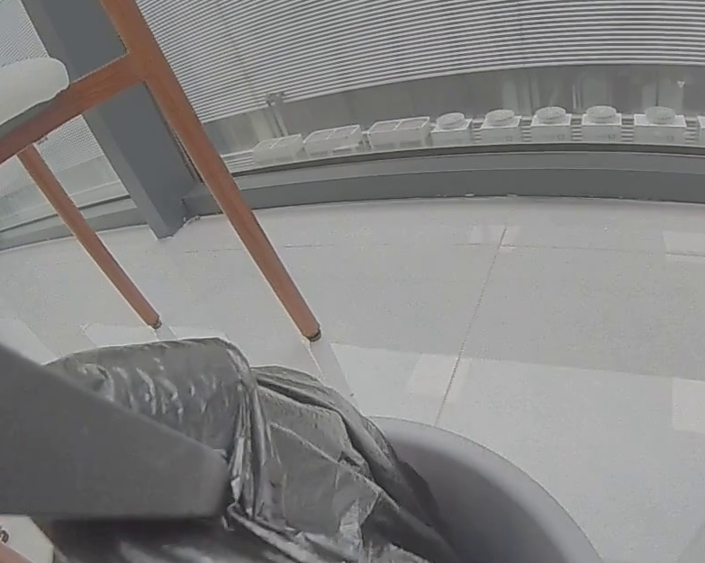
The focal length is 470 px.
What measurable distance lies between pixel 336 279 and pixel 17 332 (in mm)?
880

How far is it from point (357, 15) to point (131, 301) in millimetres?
613

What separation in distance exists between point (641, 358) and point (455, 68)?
0.574 meters

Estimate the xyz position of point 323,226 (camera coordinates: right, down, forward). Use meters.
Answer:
(-0.055, -0.104, 0.890)

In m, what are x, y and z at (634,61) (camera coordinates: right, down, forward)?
(0.417, -0.360, 0.625)

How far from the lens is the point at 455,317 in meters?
0.585

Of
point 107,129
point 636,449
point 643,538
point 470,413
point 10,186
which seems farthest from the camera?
point 10,186

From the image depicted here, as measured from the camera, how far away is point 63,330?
0.950m

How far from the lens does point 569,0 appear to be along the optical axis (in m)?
0.617

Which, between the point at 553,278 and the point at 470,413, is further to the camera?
the point at 553,278

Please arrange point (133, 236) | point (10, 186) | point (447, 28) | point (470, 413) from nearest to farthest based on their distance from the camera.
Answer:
1. point (470, 413)
2. point (447, 28)
3. point (133, 236)
4. point (10, 186)

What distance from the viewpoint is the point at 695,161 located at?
62.5 centimetres

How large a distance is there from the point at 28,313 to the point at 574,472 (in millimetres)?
1300

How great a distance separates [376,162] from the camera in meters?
0.934

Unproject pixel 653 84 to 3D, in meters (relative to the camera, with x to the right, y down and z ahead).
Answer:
(0.452, -0.331, 0.628)

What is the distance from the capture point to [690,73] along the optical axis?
588 mm

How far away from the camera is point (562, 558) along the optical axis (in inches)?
5.22

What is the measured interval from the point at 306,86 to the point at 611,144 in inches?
22.63

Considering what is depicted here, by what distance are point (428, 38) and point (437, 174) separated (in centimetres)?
23.3

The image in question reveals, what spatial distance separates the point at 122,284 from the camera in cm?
75.7

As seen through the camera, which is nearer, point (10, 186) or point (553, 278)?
point (553, 278)

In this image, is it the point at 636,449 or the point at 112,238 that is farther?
the point at 112,238

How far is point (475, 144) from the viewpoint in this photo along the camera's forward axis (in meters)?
0.838
